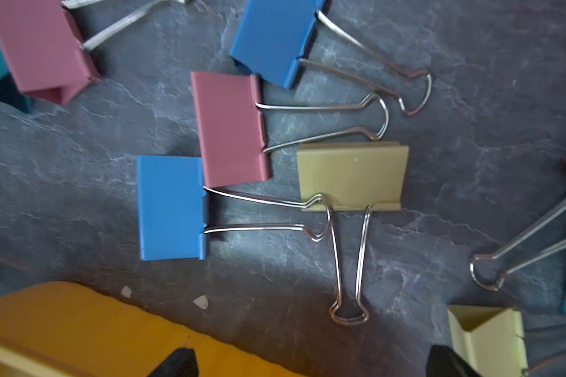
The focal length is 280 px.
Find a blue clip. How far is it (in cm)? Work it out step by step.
Location: (173, 196)
Opposite edges: (171, 156), (174, 258)
Span in pixels = sqrt((174 - 171)^2 + (258 - 156)^2) = 102 px
True span: about 5.2 cm
Distance = focal length * true span / span in pixels = 280 * 5.2 / 102 = 14.3 cm
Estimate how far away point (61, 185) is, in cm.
17.2
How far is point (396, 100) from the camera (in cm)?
14.5
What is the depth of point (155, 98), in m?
0.16
